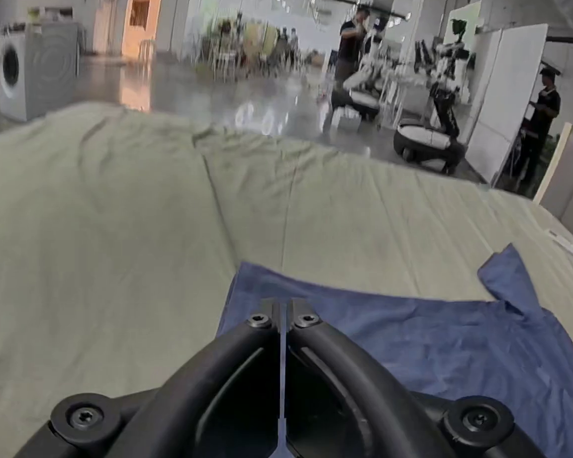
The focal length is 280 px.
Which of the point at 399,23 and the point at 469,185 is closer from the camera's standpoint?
the point at 469,185

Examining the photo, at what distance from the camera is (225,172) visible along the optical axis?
604mm

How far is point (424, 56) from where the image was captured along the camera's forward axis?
6.798 ft

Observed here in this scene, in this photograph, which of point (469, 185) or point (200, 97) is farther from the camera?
point (200, 97)

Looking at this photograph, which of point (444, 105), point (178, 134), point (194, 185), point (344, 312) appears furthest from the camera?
point (444, 105)

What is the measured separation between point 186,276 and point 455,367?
14.56 inches

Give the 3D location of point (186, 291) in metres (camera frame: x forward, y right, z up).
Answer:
(0.332, -0.121, -0.080)

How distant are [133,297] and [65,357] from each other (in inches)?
4.39

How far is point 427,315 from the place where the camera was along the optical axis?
37.7 centimetres

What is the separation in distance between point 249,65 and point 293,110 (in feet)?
10.368

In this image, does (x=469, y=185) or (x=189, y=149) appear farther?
(x=469, y=185)

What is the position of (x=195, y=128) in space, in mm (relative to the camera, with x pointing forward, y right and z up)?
(799, -280, 303)

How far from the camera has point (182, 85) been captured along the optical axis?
12.495ft

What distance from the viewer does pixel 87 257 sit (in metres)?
0.325

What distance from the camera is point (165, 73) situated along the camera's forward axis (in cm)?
438.0

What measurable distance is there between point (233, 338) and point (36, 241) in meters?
0.412

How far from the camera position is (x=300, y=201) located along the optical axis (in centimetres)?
57.1

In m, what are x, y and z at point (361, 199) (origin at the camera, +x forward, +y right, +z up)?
(0.640, 0.175, 0.066)

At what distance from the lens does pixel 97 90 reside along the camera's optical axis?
116.62 inches

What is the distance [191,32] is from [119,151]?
6741 millimetres

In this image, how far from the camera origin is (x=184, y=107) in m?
2.898

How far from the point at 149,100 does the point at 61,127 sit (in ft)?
9.219

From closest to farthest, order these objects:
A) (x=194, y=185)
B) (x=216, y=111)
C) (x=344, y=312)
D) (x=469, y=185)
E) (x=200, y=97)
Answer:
(x=344, y=312) < (x=194, y=185) < (x=469, y=185) < (x=216, y=111) < (x=200, y=97)
